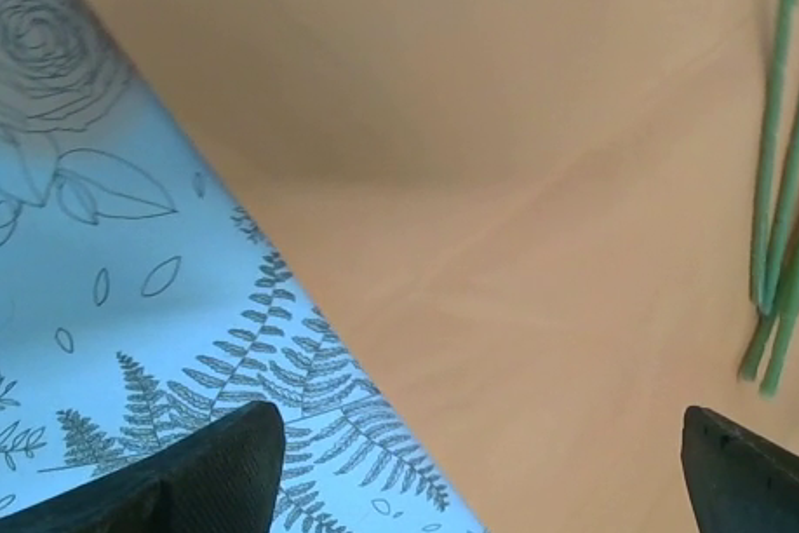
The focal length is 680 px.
For a narrow frame that holds only half the photo, right or left, which half should go in so the thin green stem near [796, 286] is included?
right

If I nudge the thin green stem near [796, 286] horizontally to decrease its separation from the gripper, does it move right or left?
left

